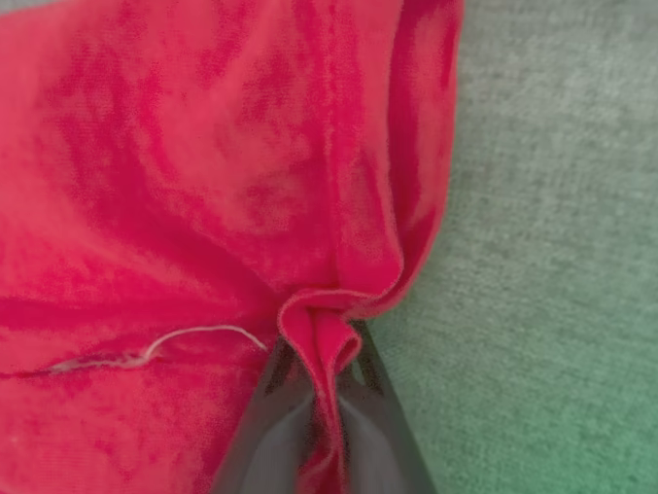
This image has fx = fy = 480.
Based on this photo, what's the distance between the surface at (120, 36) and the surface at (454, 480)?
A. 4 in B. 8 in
A
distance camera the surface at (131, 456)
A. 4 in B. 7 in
A
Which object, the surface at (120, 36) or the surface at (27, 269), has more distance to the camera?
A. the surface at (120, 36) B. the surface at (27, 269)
B
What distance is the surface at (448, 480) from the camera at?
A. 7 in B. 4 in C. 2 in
B
